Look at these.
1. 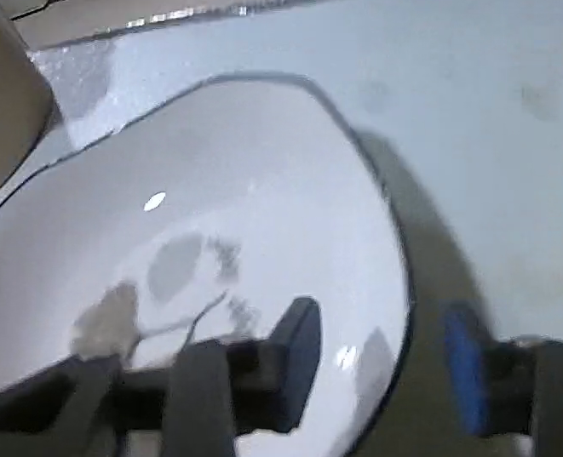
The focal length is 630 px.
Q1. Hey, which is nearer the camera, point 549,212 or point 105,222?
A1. Pretty sure it's point 549,212.

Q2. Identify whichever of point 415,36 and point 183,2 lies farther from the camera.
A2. That's point 183,2.

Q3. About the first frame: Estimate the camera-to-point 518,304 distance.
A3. It's roughly 8.2 inches from the lens.

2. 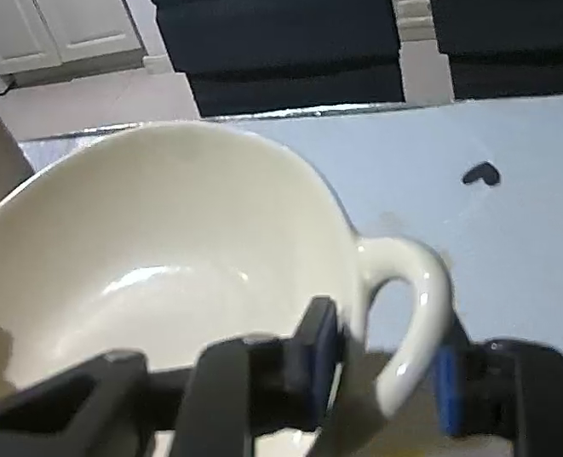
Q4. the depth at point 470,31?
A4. 31.2 inches.

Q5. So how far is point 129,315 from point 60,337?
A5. approx 1.1 inches

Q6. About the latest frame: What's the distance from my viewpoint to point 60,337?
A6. Roughly 8.2 inches.

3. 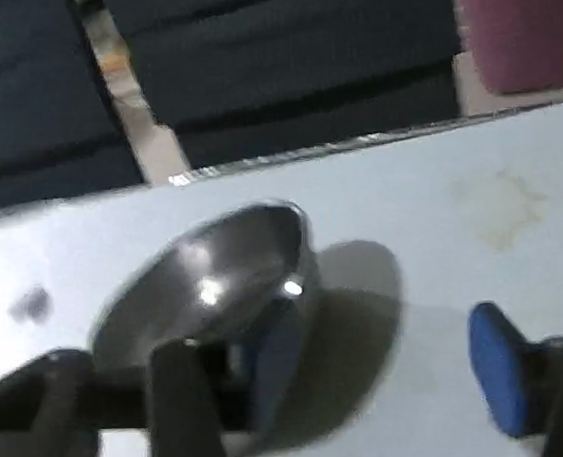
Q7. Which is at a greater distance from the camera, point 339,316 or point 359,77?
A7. Point 359,77.

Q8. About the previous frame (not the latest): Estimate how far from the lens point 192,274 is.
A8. I'd say 8.0 inches.

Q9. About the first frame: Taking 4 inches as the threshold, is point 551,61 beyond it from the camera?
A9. Yep.

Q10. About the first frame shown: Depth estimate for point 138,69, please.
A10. About 15.9 inches.

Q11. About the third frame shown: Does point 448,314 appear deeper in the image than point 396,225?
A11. Nope.

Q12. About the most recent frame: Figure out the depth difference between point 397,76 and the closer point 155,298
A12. By about 17.9 inches.

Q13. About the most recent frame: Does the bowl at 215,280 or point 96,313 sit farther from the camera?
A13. I'd go with point 96,313.

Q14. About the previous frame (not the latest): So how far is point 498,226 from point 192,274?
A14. roughly 10.0 inches

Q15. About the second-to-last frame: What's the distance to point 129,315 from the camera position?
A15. 8.0 inches from the camera.

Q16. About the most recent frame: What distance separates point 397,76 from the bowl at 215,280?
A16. Roughly 19.9 inches.

